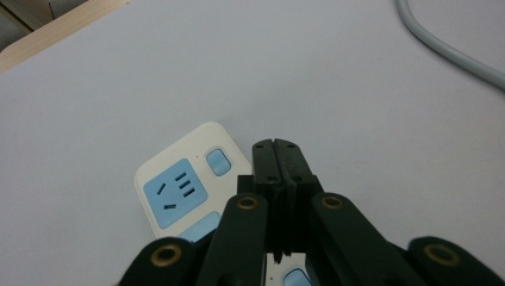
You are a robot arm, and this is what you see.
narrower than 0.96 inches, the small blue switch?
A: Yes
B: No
A

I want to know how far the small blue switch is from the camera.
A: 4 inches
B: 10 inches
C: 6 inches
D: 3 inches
C

